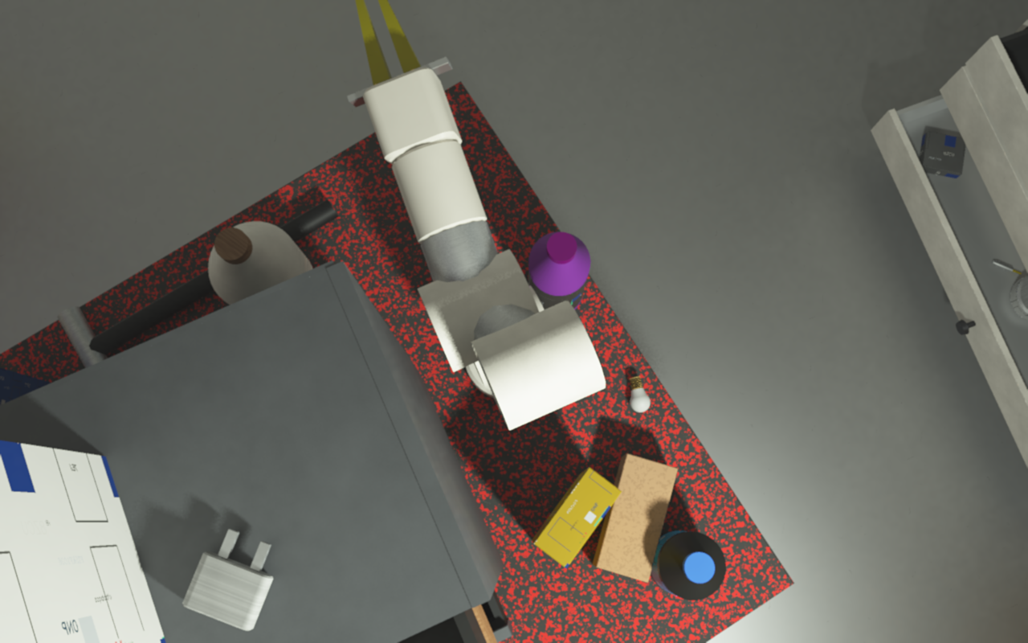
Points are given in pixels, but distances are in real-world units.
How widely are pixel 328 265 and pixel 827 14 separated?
1.725 m

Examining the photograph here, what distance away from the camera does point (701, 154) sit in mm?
2058

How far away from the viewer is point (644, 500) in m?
1.110

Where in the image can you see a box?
(576, 517)

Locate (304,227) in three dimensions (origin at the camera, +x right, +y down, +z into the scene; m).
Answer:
(-0.247, -0.111, 1.214)

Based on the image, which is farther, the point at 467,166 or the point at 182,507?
the point at 467,166

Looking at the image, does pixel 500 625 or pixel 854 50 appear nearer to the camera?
pixel 500 625

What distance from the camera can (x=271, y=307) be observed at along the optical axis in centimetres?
68.5

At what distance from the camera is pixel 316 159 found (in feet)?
6.766

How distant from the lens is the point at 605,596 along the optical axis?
45.42 inches

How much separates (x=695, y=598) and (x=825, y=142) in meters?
1.273

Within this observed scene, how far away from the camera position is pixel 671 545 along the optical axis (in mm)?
1061

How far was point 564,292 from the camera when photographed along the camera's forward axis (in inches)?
42.69

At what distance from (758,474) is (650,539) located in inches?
35.21

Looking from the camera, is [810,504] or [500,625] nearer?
[500,625]

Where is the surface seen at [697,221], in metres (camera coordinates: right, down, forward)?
(0.363, -0.198, 2.032)

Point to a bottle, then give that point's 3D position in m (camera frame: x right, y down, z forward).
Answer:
(559, 269), at (0.046, -0.053, 1.048)

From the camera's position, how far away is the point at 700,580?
101.7 centimetres

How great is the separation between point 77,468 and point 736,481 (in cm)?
150.2
